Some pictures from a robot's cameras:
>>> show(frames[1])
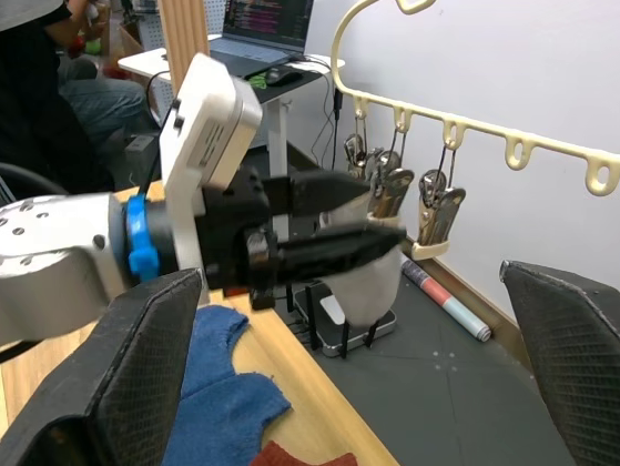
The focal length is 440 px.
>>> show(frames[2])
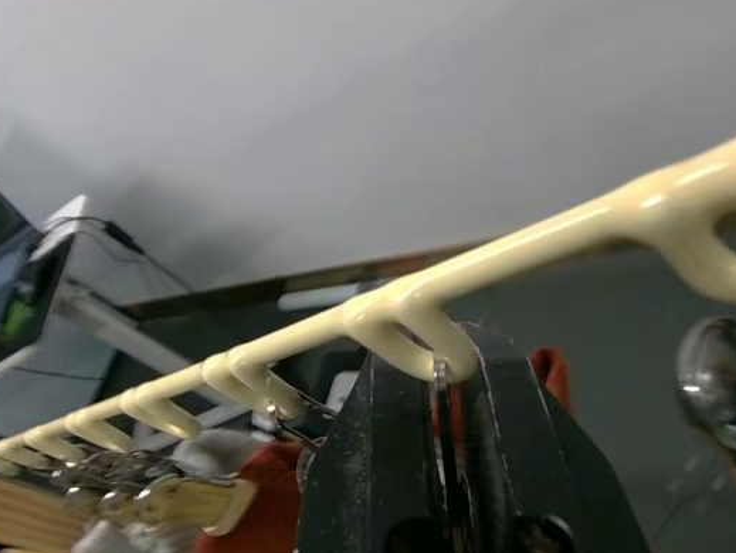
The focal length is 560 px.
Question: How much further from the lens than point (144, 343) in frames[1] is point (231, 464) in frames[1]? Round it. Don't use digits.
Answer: nine inches

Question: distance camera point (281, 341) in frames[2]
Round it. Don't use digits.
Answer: three inches

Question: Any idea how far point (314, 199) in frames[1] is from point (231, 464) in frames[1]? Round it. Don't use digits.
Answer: eight inches

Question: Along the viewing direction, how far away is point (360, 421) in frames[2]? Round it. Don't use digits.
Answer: three inches

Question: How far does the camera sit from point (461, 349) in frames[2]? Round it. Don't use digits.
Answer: three inches

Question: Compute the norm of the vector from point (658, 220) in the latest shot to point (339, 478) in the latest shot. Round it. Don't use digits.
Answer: two inches

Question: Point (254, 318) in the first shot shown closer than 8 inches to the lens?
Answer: no

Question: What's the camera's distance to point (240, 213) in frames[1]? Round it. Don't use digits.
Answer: eight inches

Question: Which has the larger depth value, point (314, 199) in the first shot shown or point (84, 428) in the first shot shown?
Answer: point (314, 199) in the first shot shown

